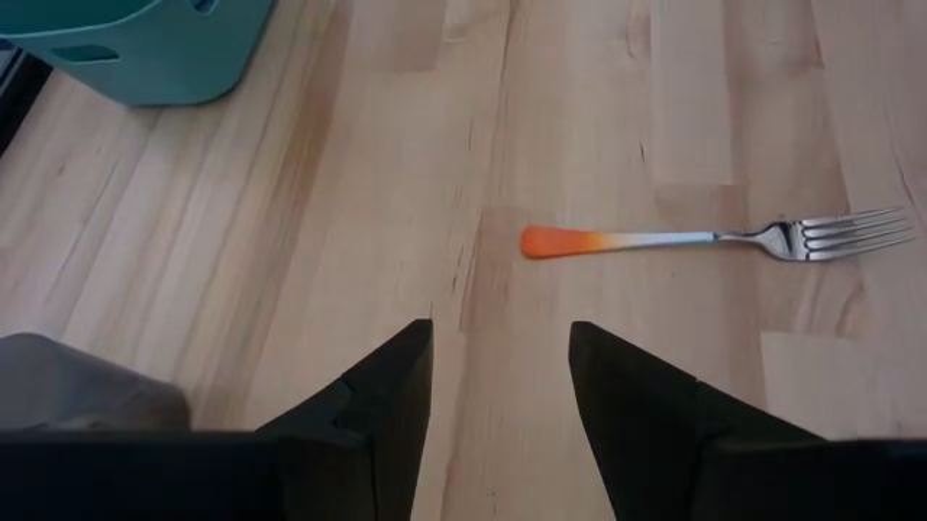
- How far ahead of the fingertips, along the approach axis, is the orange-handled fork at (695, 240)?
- I'd say 5.0 in.
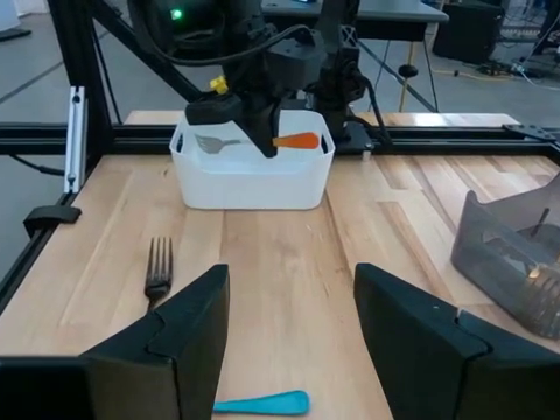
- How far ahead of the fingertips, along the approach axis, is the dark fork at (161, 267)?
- I'd say 9.7 in.
